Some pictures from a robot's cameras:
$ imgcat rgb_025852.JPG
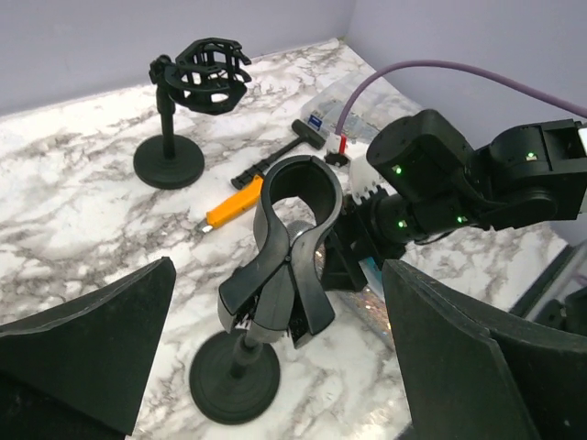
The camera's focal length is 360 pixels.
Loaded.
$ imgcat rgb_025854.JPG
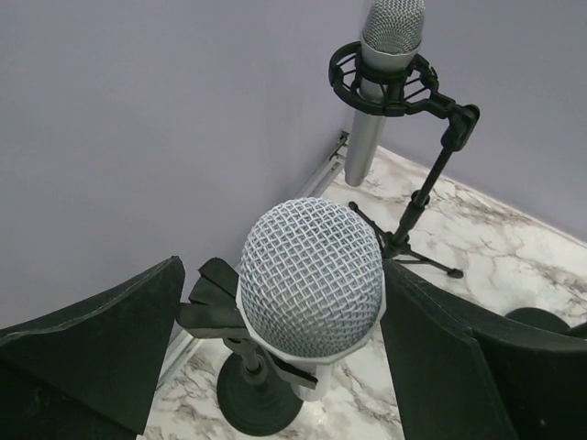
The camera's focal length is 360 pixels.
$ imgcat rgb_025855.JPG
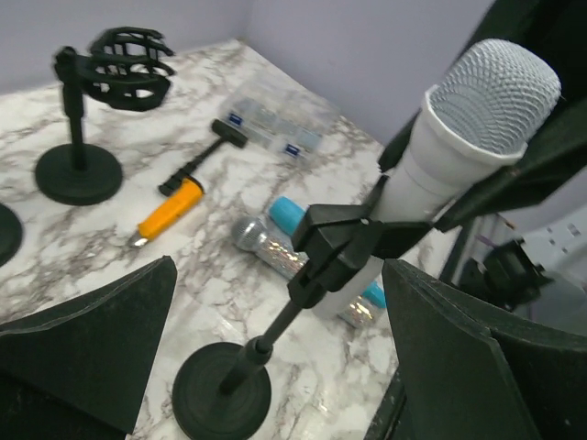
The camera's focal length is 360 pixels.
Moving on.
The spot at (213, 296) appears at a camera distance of 47 cm.
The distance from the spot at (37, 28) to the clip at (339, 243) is 62 cm.
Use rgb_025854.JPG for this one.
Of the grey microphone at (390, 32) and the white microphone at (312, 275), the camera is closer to the white microphone.
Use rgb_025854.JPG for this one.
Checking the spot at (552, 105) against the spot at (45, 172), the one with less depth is the spot at (45, 172).
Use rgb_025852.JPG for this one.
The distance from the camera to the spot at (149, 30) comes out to 61 cm.
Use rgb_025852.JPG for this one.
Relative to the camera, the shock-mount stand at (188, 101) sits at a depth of 42 cm.
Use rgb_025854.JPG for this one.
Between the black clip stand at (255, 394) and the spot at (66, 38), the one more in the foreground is the spot at (66, 38).
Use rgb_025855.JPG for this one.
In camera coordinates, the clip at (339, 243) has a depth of 17 cm.
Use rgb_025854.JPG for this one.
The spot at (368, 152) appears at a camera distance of 40 cm.
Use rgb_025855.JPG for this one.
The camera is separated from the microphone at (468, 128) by 15 cm.
